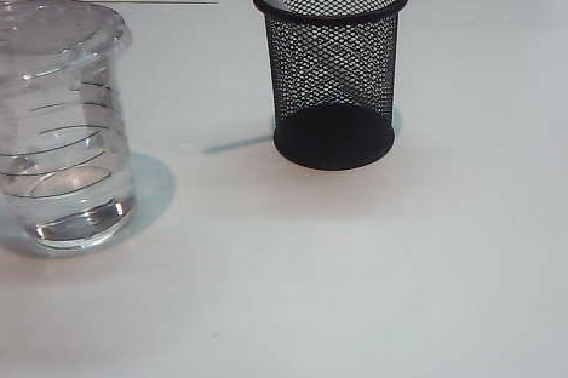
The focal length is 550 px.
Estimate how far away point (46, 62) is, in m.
0.231
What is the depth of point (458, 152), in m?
0.373
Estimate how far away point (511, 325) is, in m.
0.257
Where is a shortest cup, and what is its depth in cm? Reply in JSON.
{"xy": [46, 115], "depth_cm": 24.3}
